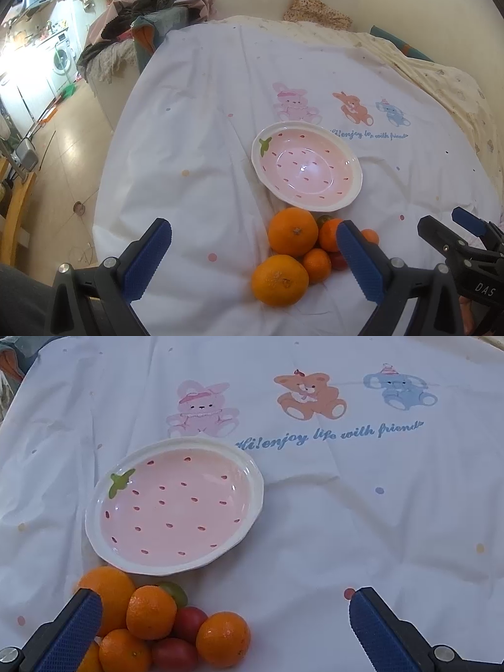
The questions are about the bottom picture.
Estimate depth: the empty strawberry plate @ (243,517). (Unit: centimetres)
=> 30.6 cm.
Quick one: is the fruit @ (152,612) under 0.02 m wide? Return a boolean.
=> False
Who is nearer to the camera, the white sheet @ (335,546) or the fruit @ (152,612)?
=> The fruit.
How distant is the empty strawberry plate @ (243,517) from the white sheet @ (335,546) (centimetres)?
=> 9.7 cm.
